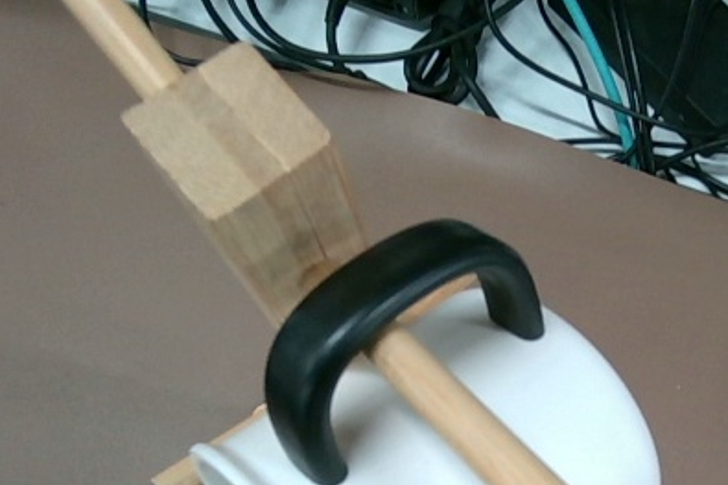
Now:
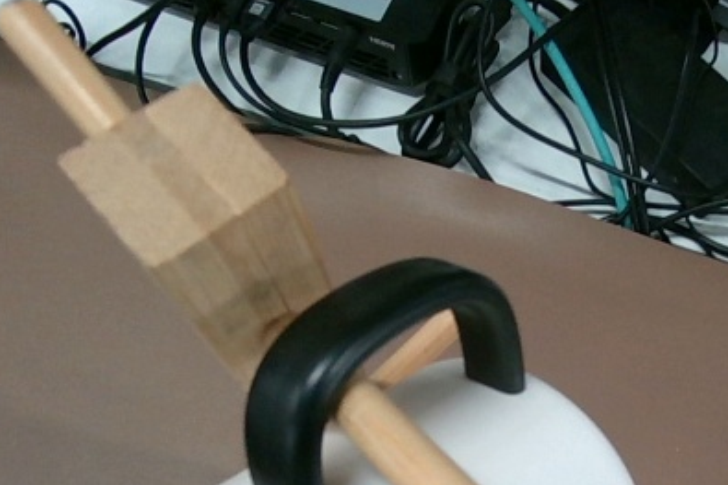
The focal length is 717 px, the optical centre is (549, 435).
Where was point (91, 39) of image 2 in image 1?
out of view
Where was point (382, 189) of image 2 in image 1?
[390, 126]
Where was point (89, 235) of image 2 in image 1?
[99, 173]
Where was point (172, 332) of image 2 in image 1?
[185, 272]
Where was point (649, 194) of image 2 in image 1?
[655, 132]
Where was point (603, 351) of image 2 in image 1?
[608, 291]
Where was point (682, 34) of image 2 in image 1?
out of view
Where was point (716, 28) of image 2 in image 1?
out of view
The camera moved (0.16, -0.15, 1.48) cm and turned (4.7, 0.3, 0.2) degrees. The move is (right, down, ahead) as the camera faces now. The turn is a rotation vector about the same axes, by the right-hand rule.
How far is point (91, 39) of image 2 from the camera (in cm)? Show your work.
Same point in image 1: out of view, so can't triangulate
Estimated depth ≈ 52.7 cm
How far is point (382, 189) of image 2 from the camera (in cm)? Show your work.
Same point in image 1: (390, 126)
Lens distortion: small
Without the rotation = (390, 126) rotated by (-4.7, -0.3, -0.2) degrees = (390, 194)
Disparity in x = 390 - 382 = 8 px, too small to triangulate
Estimated depth ≈ 50.4 cm
